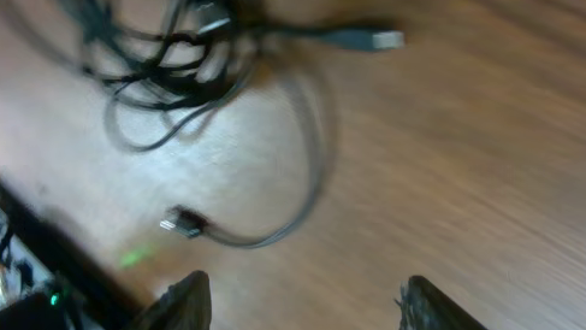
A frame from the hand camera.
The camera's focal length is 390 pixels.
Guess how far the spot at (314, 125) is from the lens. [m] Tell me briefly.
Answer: The spot at (314, 125) lies at roughly 0.208 m from the camera.
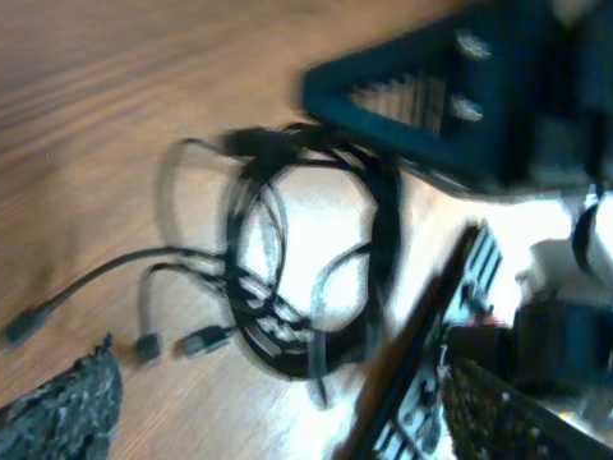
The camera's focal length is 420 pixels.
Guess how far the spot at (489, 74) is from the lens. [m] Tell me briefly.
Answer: The spot at (489, 74) lies at roughly 0.138 m from the camera.
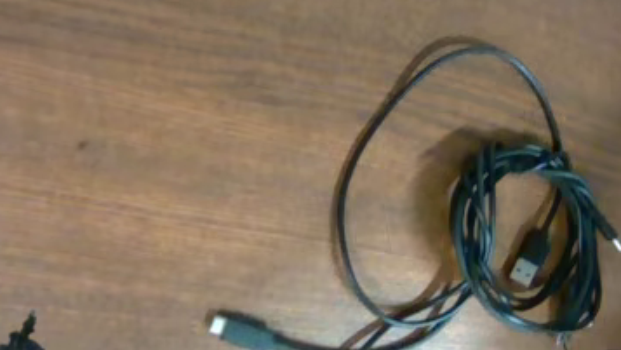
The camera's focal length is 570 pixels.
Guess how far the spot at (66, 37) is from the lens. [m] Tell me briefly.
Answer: The spot at (66, 37) lies at roughly 0.253 m from the camera.
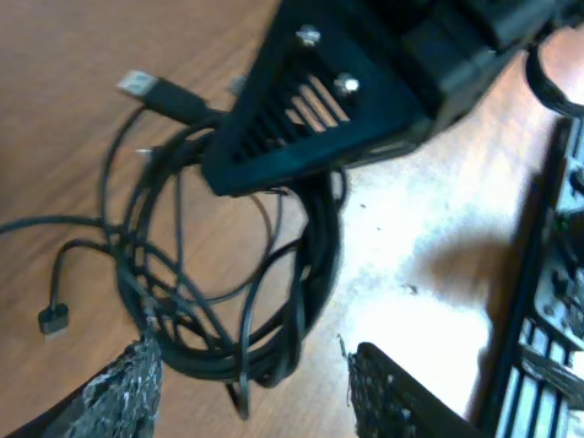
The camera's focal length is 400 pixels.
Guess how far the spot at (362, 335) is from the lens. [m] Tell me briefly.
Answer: The spot at (362, 335) lies at roughly 0.306 m from the camera.
